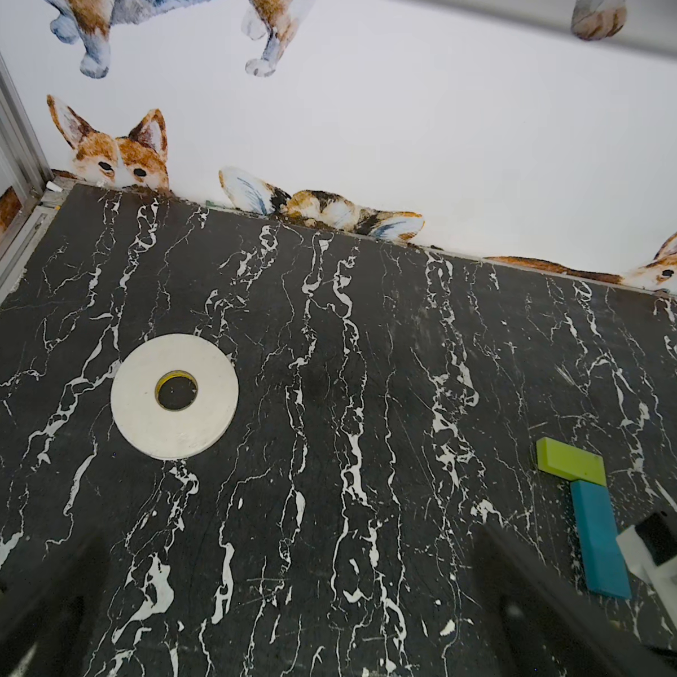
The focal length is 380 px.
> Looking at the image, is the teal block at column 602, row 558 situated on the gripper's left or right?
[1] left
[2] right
2
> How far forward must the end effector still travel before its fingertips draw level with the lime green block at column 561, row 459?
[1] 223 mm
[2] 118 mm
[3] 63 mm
1
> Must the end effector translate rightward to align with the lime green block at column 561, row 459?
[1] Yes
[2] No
1
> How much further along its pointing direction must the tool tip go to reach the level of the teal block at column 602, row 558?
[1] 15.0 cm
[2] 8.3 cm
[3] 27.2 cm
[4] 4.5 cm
1
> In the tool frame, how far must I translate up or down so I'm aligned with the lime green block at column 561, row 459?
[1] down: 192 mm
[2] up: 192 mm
1
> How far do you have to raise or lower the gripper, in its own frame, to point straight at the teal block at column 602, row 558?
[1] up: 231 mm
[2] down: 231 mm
2
